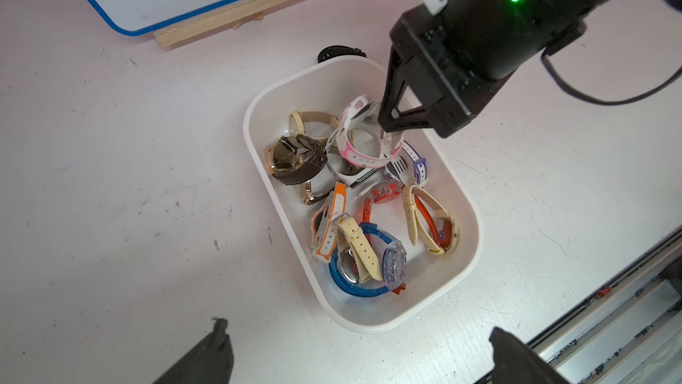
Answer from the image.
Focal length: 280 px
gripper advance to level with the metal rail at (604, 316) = 5.8 in
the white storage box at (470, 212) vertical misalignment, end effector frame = 1.8 in down
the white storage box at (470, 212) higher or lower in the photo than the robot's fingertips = Higher
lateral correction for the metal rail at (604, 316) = Right
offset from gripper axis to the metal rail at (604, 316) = 10.5 in to the right and 6.3 in down
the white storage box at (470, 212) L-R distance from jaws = 4.2 in to the right
